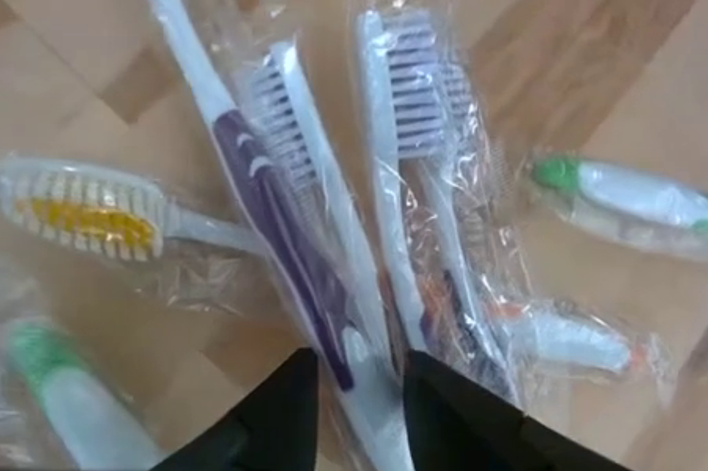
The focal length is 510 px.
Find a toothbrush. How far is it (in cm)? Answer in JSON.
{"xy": [91, 208], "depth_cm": 10.0}
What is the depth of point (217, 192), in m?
0.11
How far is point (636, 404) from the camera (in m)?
0.17
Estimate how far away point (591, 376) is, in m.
0.16
